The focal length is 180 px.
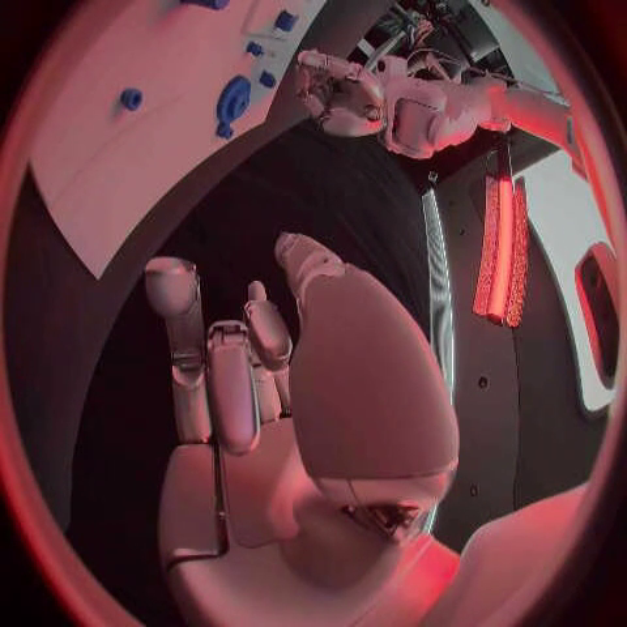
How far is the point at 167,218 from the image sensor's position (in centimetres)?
22.5

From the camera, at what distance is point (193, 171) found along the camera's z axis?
223mm

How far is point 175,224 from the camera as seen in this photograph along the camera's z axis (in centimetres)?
25.7

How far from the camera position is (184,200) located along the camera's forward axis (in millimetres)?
246

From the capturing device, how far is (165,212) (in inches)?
8.23

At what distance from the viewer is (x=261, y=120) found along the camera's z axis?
0.945 ft

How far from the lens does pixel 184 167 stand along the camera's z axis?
0.184 m
